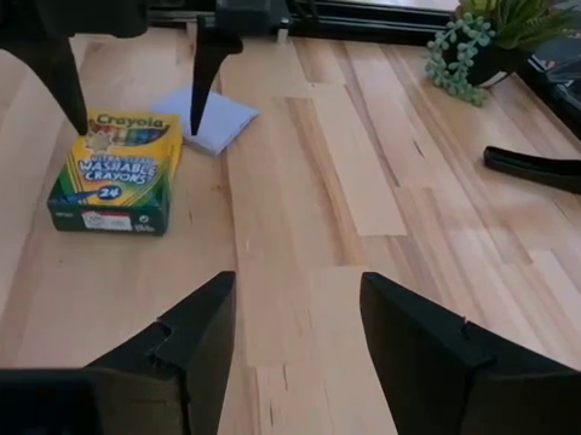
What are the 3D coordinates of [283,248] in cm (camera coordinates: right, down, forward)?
(-0.5, 2.2, 27.7)

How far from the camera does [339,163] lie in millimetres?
346

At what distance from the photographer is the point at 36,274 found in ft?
0.75

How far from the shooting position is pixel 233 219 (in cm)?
28.5

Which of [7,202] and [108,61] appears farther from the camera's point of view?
[108,61]

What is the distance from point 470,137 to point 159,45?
1.125 feet

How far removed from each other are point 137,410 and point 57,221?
0.805 ft

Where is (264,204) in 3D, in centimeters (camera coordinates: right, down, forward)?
(-2.0, -1.0, 29.9)

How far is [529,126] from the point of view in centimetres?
44.5

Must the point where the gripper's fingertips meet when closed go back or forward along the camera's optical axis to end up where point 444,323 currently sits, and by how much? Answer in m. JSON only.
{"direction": "back", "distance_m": 0.033}

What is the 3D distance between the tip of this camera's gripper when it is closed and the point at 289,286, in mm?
150

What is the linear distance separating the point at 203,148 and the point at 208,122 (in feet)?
0.09

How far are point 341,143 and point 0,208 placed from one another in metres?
0.28

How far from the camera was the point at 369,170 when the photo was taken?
1.140 ft

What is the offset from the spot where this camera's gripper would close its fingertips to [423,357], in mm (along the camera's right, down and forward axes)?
(21, 7, -35)

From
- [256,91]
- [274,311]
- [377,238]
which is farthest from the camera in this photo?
[256,91]

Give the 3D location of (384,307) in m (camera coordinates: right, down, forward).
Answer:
(0.021, 0.021, 0.091)

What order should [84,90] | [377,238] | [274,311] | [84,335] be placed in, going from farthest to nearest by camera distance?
[84,90] → [377,238] → [274,311] → [84,335]

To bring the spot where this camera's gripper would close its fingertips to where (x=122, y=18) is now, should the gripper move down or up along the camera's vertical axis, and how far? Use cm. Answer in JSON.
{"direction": "up", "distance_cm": 11.8}

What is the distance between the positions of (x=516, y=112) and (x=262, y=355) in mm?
411

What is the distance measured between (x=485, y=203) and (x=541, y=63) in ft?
0.85

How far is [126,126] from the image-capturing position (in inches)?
11.45

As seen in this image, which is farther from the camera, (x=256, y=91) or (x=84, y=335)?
(x=256, y=91)

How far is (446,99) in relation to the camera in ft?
1.48

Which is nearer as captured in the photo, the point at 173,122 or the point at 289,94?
the point at 173,122

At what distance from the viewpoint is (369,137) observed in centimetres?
37.9

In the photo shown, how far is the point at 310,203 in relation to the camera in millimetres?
309
